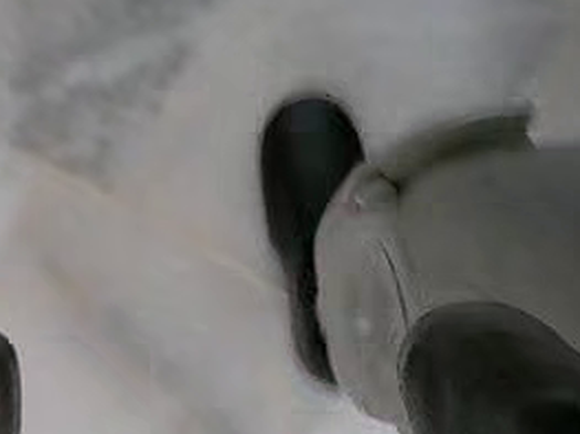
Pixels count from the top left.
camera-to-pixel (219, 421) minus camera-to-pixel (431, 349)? ~20.7 inches
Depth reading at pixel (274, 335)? ~24.5 inches
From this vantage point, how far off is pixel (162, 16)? ~23.9 inches
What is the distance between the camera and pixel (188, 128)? ~24.1 inches
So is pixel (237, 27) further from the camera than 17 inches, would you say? yes
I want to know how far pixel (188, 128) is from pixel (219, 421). ~8.1 inches
